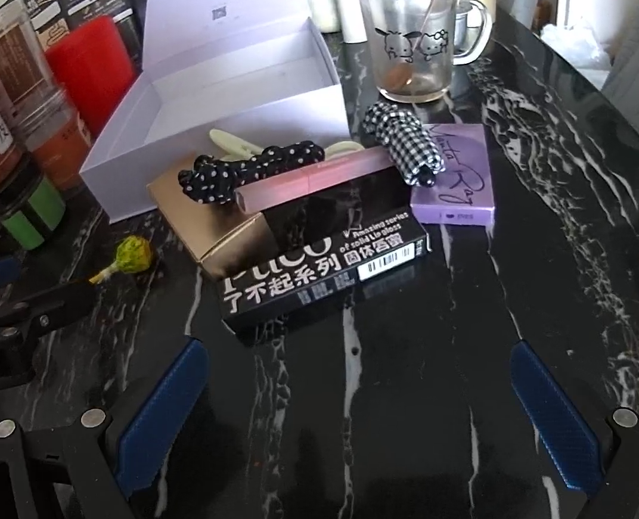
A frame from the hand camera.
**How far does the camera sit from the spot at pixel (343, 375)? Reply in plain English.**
That's 17.2cm.

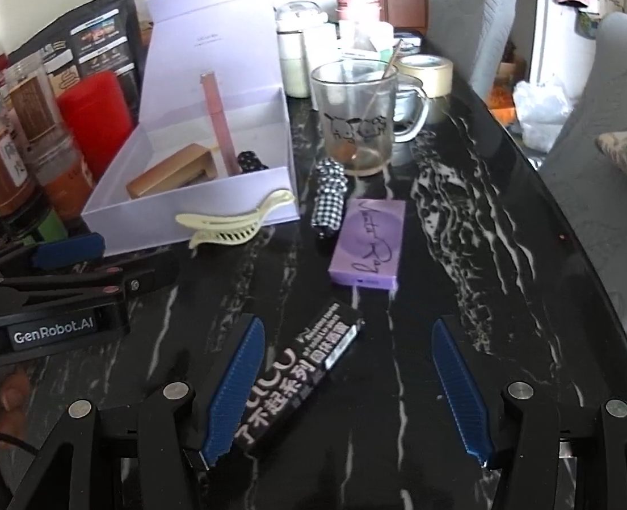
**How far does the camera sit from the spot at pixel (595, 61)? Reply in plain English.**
That's 35.5cm.

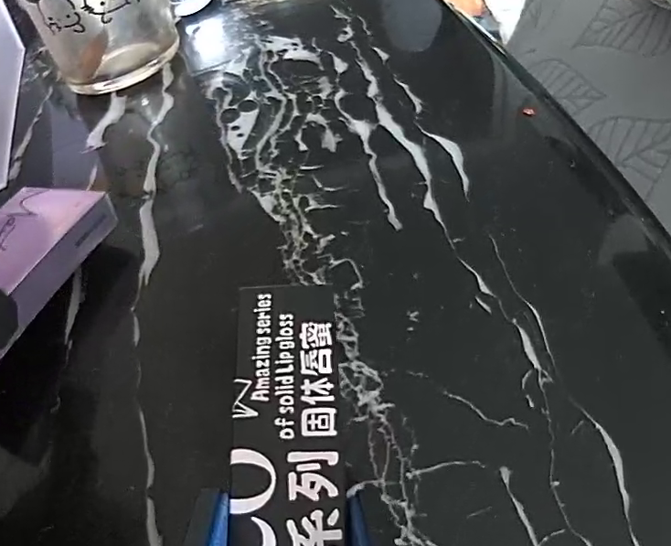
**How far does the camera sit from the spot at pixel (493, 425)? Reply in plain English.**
That's 13.9cm.

